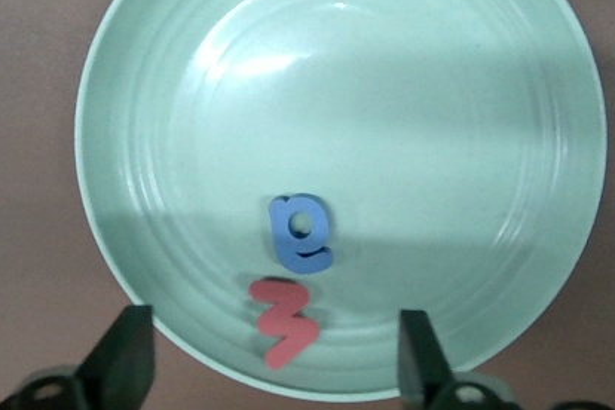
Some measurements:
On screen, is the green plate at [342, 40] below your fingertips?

No.

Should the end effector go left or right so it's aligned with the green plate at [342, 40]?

To line up with the green plate at [342, 40], the gripper must shift right.

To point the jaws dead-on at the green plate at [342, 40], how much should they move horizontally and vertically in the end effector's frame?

In gripper coordinates, pointing the fingers straight at the green plate at [342, 40] calls for a shift of 22 millimeters to the right and 93 millimeters up.

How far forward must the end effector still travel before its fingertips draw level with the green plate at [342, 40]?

To be level with the green plate at [342, 40], the gripper must still advance 75 millimeters.

